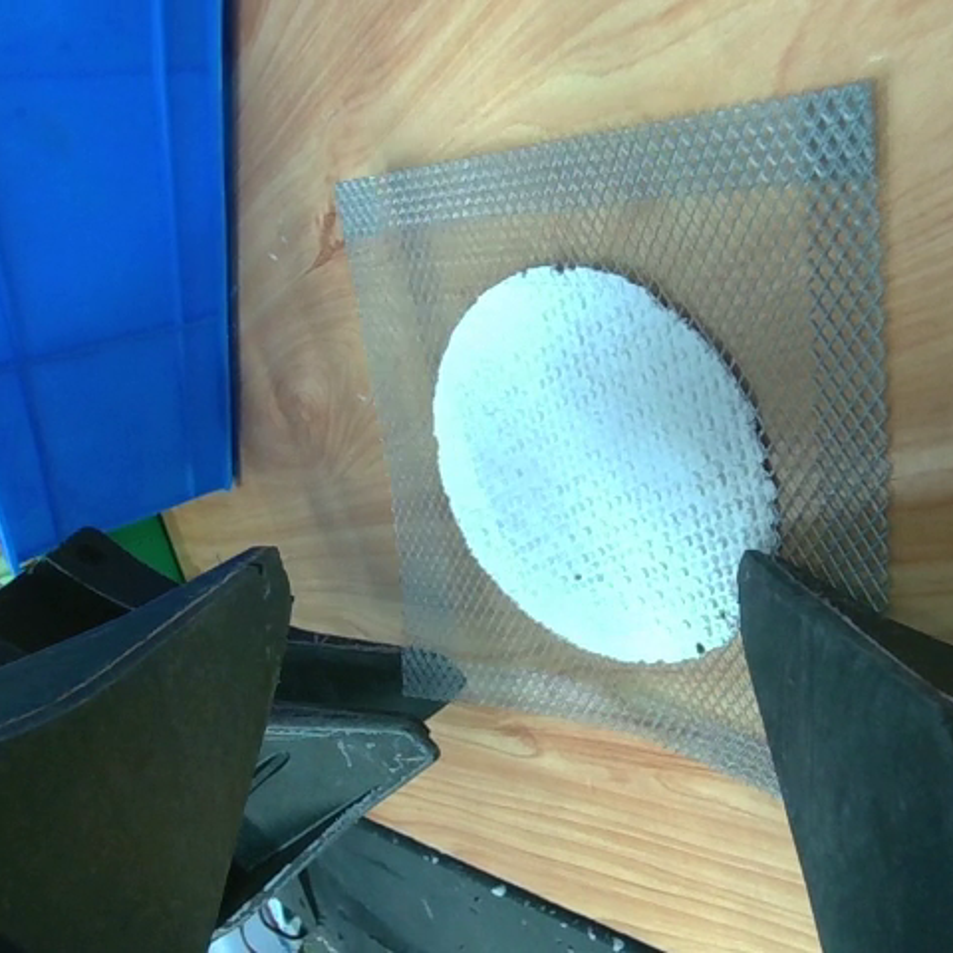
Are the gripper's fingertips right or left of the blue bin near [16, 120] from this viewpoint? -> right
Pretend the robot grabs the blue bin near [16, 120] and brings it to the white disc. Does the gripper carry it left or right in the frame? -> right
Which way, up or down in the image, would the white disc have to slide to end up at the blue bin near [16, 120]? -> up
